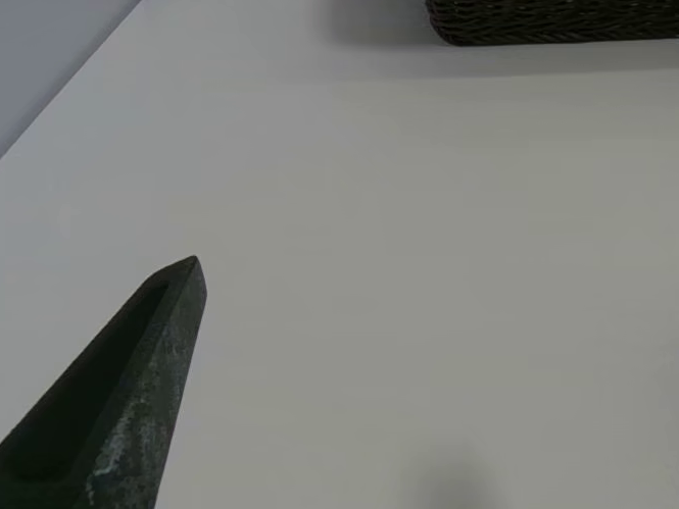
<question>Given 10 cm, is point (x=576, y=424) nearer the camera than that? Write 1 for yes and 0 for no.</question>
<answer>0</answer>
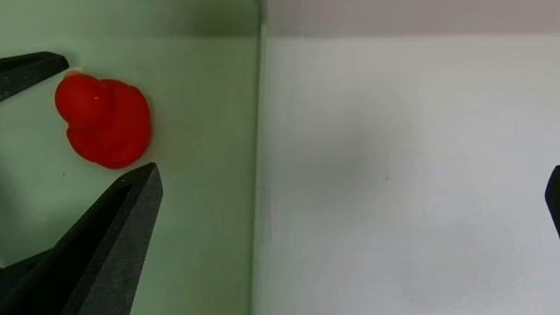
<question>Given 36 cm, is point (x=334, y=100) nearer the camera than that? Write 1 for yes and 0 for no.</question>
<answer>1</answer>
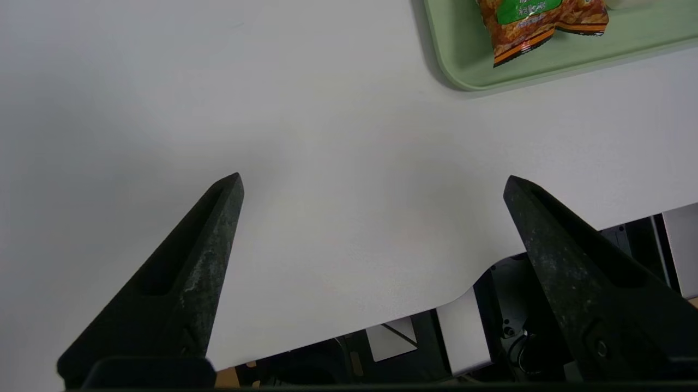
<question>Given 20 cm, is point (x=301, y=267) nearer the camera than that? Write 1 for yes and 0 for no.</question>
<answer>0</answer>
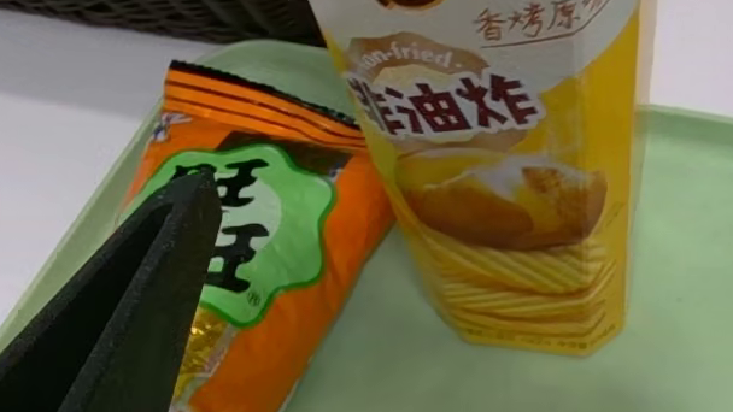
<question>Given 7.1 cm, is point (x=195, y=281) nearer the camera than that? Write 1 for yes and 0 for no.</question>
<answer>0</answer>
